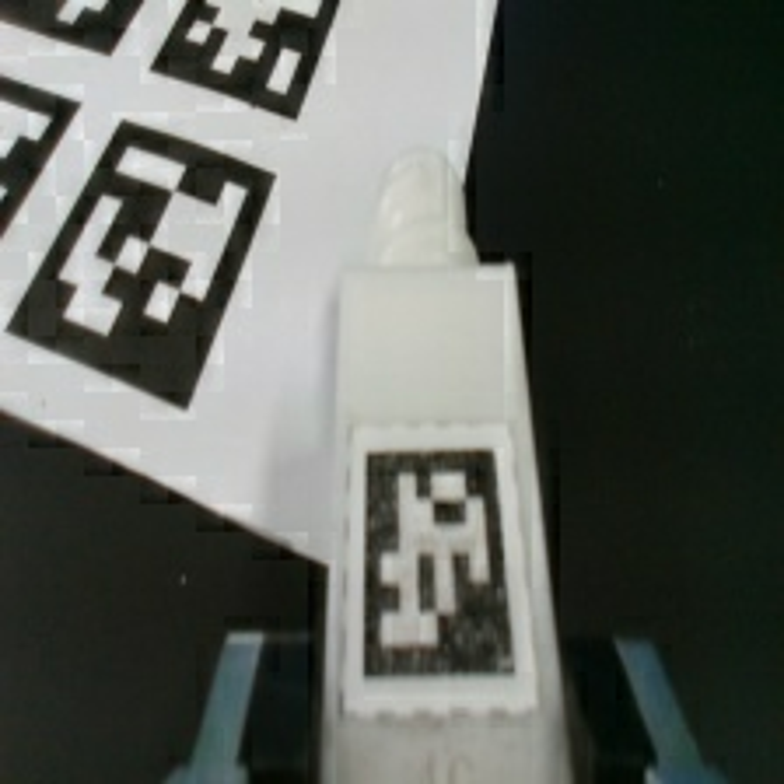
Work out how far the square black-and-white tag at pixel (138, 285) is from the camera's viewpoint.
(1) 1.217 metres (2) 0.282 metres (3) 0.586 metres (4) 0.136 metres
4
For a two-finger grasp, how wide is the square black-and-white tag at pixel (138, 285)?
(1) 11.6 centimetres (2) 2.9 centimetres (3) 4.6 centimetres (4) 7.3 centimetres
3
